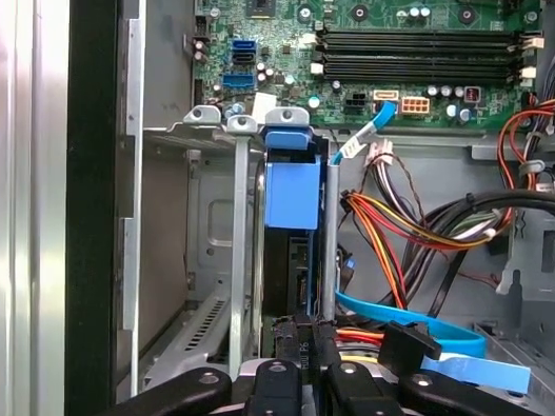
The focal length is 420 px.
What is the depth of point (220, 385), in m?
0.10
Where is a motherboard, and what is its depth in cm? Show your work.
Position in the image: (337, 24)
Opposite edges: (195, 25), (538, 31)
Span in pixels = √((538 − 195)² + (31 − 25)²) = 343 px
True span ≈ 24.1 cm
Distance from the camera = focal length × true span ÷ span in pixels = 420 × 24.1 ÷ 343 = 29.5 cm
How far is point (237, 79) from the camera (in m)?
0.31
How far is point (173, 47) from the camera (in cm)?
27.3
